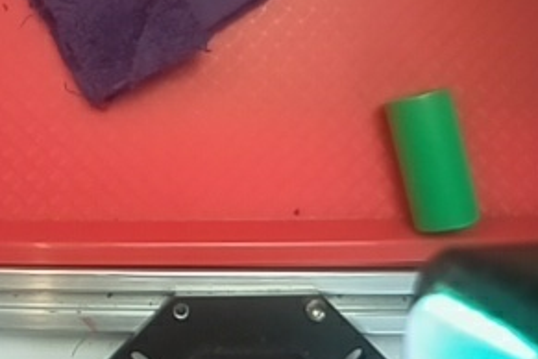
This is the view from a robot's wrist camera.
In image terms, the vertical direction the crumpled purple cloth @ x=139, y=15 must move to reach the small bright-green cylinder is down.
For the small bright-green cylinder to get to the crumpled purple cloth @ x=139, y=15, it must be dragged across the image to the left.
